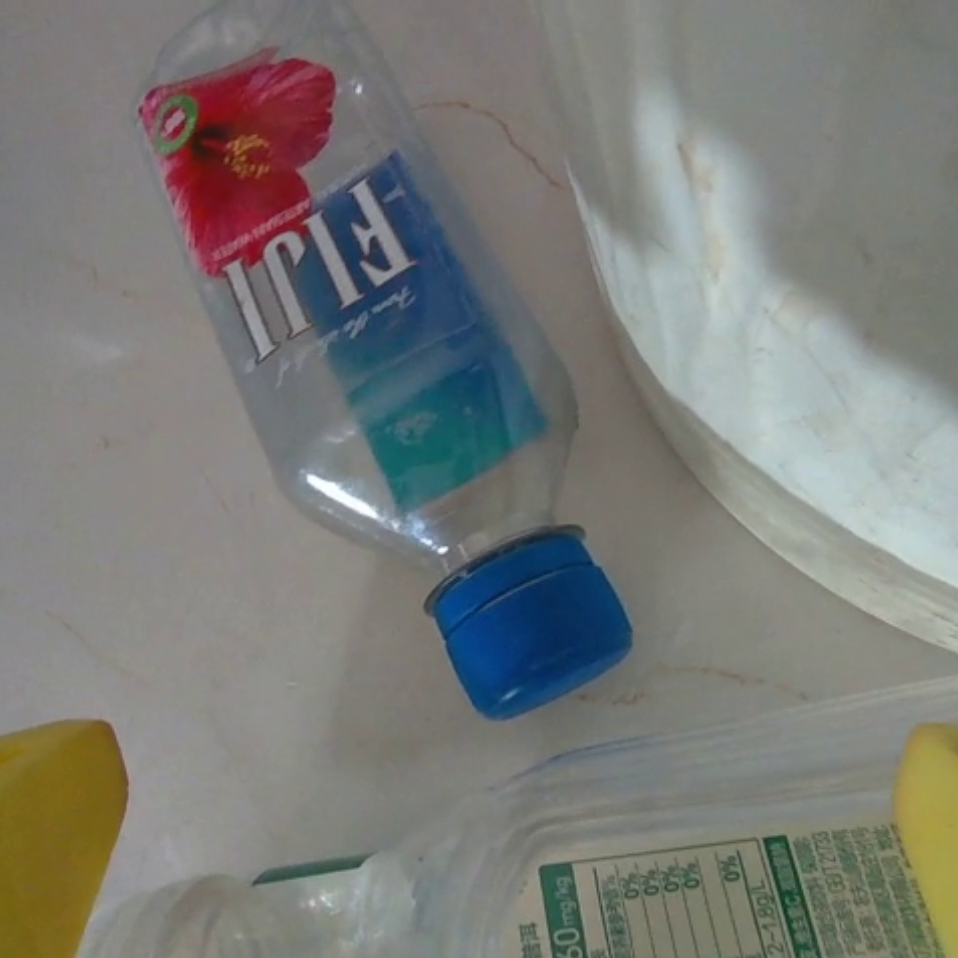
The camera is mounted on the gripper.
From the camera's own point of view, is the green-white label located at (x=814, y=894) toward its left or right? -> Right.
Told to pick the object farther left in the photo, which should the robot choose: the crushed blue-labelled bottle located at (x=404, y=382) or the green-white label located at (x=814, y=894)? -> The crushed blue-labelled bottle.
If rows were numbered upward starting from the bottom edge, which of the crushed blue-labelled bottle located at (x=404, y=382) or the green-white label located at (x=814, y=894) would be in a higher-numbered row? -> The crushed blue-labelled bottle.
